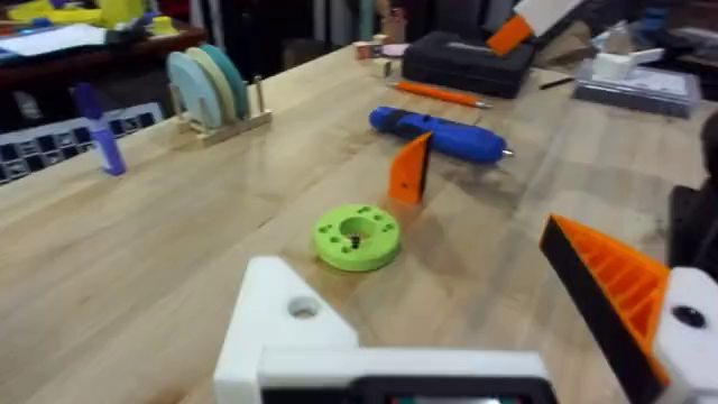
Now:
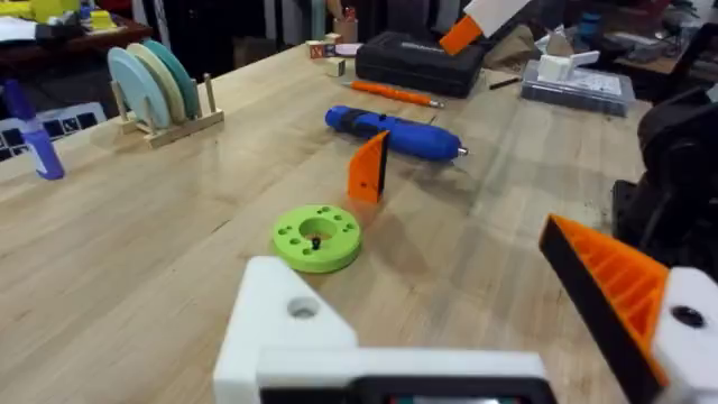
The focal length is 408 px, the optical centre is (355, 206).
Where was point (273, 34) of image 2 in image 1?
[321, 35]
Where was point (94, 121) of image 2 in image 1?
[153, 121]
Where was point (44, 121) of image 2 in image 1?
[109, 120]
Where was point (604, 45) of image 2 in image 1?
[670, 42]
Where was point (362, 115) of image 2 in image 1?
[406, 115]
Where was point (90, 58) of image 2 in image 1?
[151, 62]
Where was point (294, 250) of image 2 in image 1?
[334, 248]
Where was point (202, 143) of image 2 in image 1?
[250, 142]
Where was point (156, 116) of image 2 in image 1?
[209, 116]
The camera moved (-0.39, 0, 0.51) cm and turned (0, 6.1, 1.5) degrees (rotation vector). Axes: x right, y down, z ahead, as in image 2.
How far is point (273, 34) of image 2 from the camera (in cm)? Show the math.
Same point in image 1: (321, 35)
Lens distortion: small
With the camera's turn undone = (321, 35) rotated by (0, -6.1, -1.5) degrees = (272, 34)
Shift in x = 272 - 273 = -1 px, too small to triangulate
Depth by eye ~ 260.7 cm
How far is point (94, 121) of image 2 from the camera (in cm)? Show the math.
Same point in image 1: (153, 121)
Lens distortion: small
With the camera's turn undone = (153, 121) rotated by (0, -6.1, -1.5) degrees = (93, 122)
Shift in x = 93 - 94 = -1 px, too small to triangulate
Depth by eye ~ 143.1 cm
